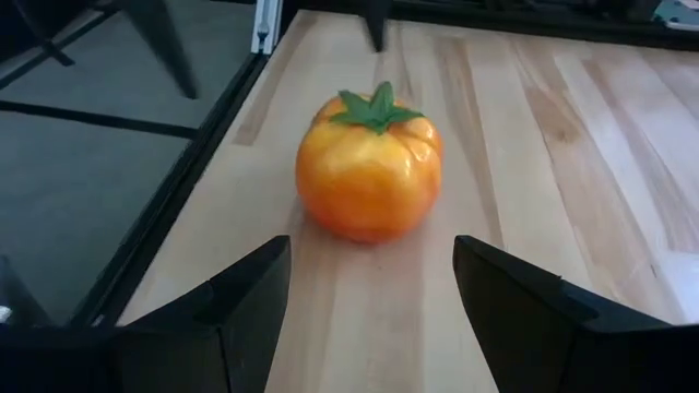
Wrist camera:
**Question:** How much more must the gripper move forward for its fingers to be level with the tomato at (369, 149)?
**Answer:** 6.2 cm

**Question:** Check whether the end effector's approach axis comes within 4 cm of the tomato at (369, 149). Answer yes or no.
**Answer:** Yes

